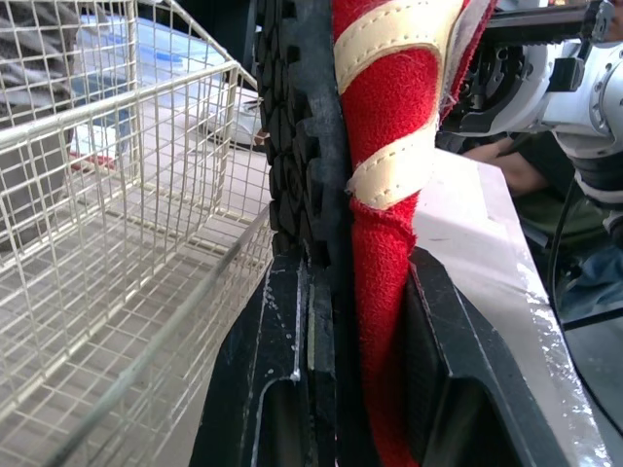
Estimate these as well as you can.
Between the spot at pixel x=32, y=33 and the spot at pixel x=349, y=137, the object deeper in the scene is the spot at pixel x=32, y=33.
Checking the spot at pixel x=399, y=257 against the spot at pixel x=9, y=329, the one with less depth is the spot at pixel x=399, y=257.
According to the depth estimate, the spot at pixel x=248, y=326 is 6 cm from the camera.
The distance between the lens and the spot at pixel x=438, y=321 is 6 cm.
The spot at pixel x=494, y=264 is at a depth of 39 cm.
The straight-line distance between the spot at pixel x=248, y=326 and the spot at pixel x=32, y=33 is 24 cm.
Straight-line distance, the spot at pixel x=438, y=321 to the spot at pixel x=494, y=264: 37 cm.
